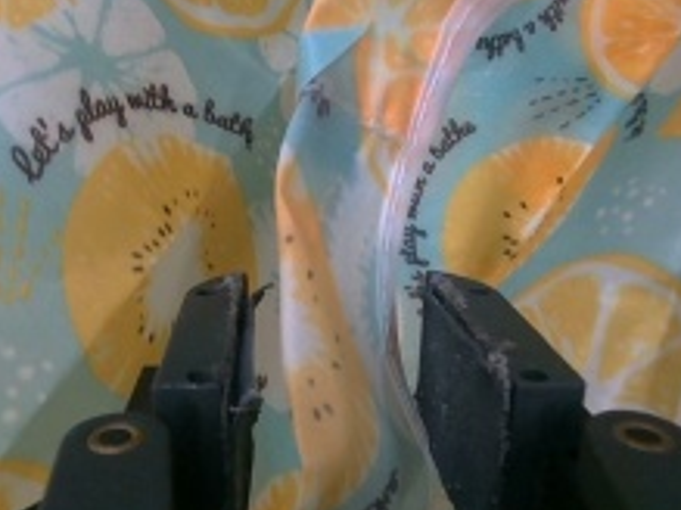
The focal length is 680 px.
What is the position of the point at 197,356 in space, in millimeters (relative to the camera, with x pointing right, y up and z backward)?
(-17, -12, -76)

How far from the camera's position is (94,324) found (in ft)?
0.34

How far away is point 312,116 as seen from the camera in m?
0.13

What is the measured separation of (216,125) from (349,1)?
0.04 metres

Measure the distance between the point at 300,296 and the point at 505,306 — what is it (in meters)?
0.03

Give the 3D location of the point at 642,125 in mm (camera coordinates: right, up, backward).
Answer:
(72, 31, -169)

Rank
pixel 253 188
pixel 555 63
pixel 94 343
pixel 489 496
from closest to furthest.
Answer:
pixel 489 496 → pixel 94 343 → pixel 253 188 → pixel 555 63

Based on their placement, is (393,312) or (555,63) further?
(555,63)

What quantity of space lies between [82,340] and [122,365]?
1.2cm

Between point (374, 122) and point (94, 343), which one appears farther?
point (374, 122)

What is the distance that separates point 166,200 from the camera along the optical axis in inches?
4.75

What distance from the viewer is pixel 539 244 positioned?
0.530 ft

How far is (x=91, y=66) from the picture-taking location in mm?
115

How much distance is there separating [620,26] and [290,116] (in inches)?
3.72

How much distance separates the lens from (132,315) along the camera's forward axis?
102 mm

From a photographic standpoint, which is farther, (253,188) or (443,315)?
(253,188)

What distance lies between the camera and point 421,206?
0.520 feet

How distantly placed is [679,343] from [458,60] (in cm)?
7.5

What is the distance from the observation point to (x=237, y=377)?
79 millimetres

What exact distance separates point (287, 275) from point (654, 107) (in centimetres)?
11.0

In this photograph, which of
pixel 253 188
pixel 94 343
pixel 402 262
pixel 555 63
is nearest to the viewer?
pixel 94 343

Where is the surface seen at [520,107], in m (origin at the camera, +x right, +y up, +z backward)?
(0.044, 0.037, -0.173)

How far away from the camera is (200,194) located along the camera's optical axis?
0.11m
